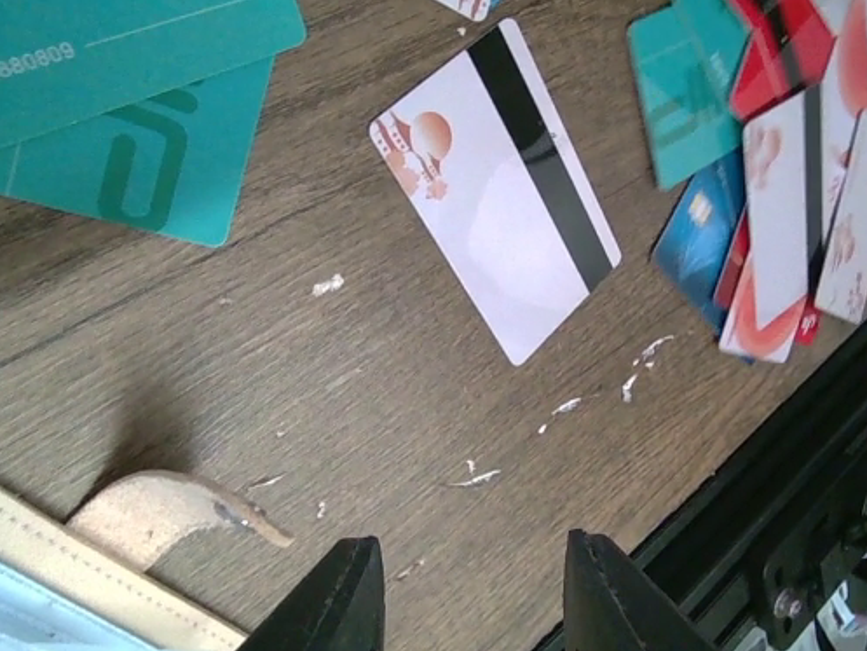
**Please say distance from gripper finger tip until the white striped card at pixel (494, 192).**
4.8in

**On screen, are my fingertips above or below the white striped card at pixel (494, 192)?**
below

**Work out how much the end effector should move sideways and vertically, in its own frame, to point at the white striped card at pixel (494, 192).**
0.2in right, 1.0in up

